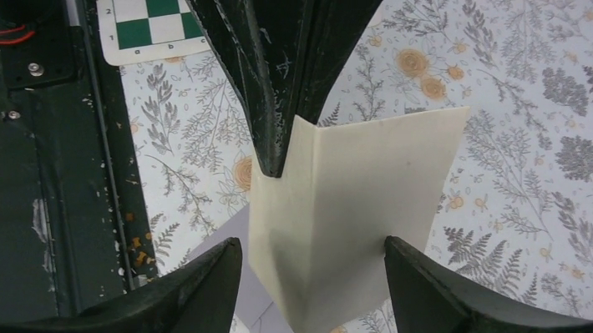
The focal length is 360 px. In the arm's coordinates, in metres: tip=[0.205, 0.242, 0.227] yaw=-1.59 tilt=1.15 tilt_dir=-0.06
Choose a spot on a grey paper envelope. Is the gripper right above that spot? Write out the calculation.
Grey paper envelope: pixel (257, 313)
Going straight down, the gripper lands at: (312, 245)
Error right in the picture ≈ -0.035 m
Error up in the picture ≈ -0.033 m
Picture right, in the arm's axes = (cos(yaw), sin(yaw)) = (cos(-1.59), sin(-1.59)) = (-0.019, -1.000)
Picture up, in the arm's axes = (-sin(yaw), cos(yaw)) = (1.000, -0.019)
Move = error right × picture right + error up × picture up = -0.035 × (-0.019, -1.000) + (-0.033) × (1.000, -0.019) = (-0.032, 0.036) m
Target = tip + move = (0.205, 0.242) + (-0.032, 0.036) = (0.173, 0.278) m
Length of the move = √((-0.032)² + 0.036²) = 0.048 m
Lined up (within 0.02 m)? 0.048 ≥ 0.02, so no
